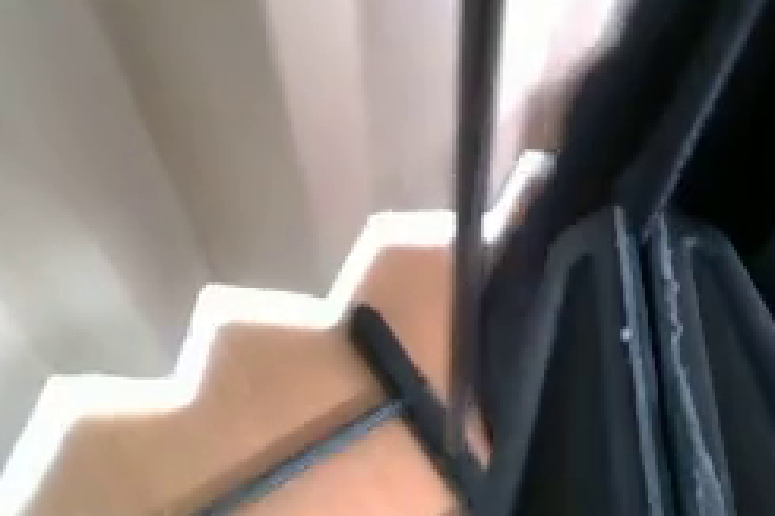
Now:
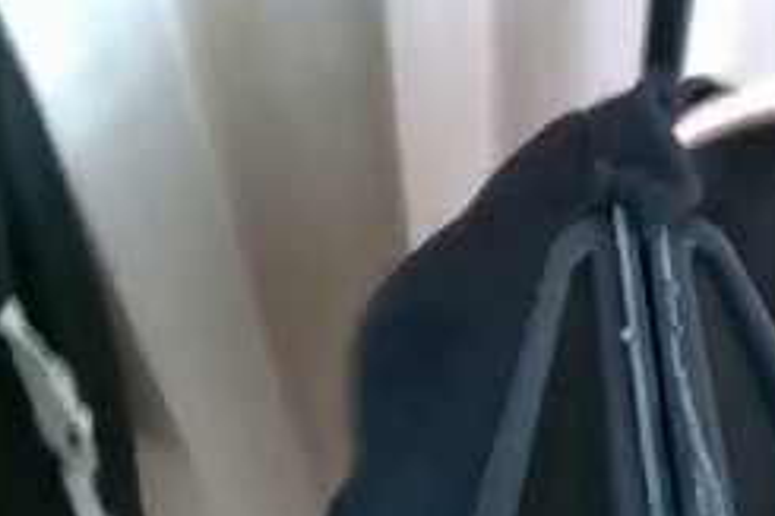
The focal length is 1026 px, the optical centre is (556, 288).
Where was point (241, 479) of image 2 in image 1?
[33, 71]
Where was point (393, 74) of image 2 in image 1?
out of view
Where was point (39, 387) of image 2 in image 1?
out of view
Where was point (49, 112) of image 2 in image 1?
out of view
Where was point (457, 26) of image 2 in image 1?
out of view
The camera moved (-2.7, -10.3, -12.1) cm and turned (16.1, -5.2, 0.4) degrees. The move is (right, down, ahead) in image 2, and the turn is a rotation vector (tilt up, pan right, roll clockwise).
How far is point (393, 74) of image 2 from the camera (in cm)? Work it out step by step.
Same point in image 1: out of view, so can't triangulate
Estimated depth ~ 64.6 cm
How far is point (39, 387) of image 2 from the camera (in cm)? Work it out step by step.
Same point in image 1: out of view, so can't triangulate
Estimated depth ~ 40.0 cm
